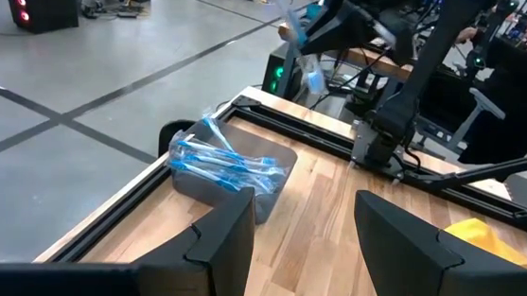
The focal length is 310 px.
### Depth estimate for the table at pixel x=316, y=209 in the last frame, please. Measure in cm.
around 57.7 cm

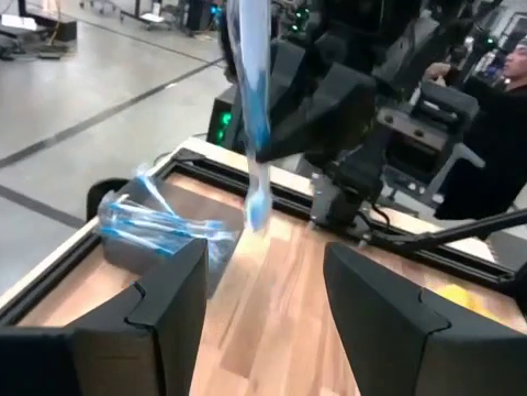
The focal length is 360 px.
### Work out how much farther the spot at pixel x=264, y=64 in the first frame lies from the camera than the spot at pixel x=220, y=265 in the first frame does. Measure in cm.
around 357.6 cm

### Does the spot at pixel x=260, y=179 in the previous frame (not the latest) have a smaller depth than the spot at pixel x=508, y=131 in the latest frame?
yes

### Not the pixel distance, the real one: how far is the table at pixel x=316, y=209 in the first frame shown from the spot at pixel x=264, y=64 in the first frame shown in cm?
around 325.6 cm

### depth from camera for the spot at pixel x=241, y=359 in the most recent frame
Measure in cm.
around 44.8 cm

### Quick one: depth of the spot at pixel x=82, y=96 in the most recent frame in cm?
around 306.2 cm

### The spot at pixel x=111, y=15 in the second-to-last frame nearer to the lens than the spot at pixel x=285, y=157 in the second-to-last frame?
no

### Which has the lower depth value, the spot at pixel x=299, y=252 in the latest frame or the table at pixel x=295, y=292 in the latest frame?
the table at pixel x=295, y=292 in the latest frame

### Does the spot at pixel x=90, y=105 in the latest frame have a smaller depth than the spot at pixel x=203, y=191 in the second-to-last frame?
no

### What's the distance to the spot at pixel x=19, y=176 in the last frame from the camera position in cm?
around 192.9 cm

